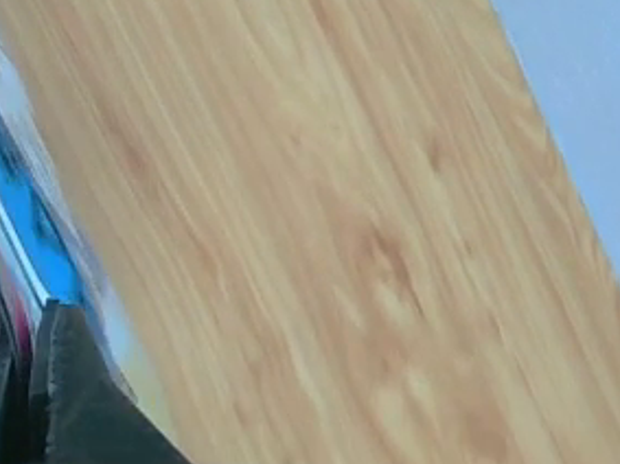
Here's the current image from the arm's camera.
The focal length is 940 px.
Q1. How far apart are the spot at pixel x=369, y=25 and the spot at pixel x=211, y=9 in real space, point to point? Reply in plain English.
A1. Approximately 10.2 cm.

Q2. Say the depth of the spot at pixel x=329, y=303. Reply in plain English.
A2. Depth: 52.0 cm.

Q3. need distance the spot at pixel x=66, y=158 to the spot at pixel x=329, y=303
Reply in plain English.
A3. Approximately 16.5 cm.

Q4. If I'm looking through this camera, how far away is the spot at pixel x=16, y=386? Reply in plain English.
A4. Somewhere near 10.5 cm.

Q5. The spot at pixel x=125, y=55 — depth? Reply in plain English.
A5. I'd say 46.2 cm.

